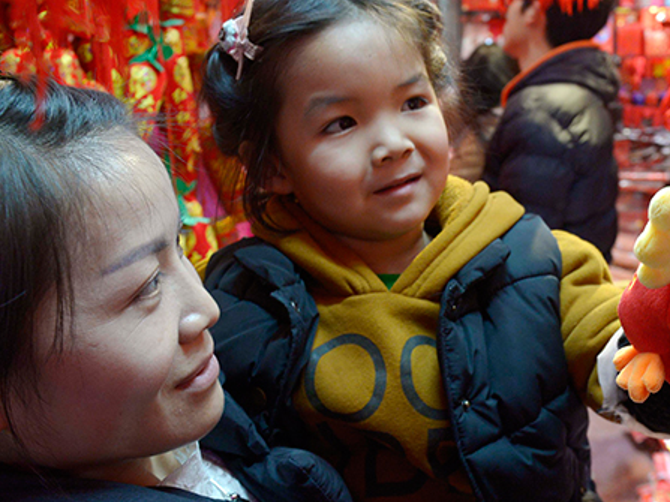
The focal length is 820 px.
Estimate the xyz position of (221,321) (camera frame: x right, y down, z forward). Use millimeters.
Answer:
(-107, 67, 827)

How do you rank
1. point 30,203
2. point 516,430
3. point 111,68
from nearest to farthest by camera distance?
point 30,203, point 516,430, point 111,68

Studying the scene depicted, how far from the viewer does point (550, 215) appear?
5.40 ft

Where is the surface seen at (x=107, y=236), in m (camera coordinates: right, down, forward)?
(-0.14, -0.01, 0.55)

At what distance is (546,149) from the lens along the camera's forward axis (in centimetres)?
162

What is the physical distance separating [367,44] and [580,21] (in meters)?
1.05

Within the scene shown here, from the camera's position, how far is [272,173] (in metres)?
0.85

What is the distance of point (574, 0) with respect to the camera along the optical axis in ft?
5.29

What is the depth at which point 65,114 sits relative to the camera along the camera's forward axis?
0.58m

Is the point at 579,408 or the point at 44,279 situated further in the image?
the point at 579,408

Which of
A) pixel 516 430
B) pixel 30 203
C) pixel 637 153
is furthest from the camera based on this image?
pixel 637 153

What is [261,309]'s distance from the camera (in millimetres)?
826

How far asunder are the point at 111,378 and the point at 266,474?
0.21 meters

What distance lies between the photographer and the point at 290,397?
2.60 ft

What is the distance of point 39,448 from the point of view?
0.58 metres

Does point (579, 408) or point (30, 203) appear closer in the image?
point (30, 203)

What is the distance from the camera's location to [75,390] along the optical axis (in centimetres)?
55

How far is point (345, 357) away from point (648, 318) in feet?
1.05

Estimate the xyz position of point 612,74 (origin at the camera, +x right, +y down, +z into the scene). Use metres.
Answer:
(0.60, -0.38, 1.69)

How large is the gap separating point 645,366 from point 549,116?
114 centimetres

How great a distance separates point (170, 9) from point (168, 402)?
2.63 feet

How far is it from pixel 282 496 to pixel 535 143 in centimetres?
112

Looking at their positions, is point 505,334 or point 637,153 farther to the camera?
point 637,153
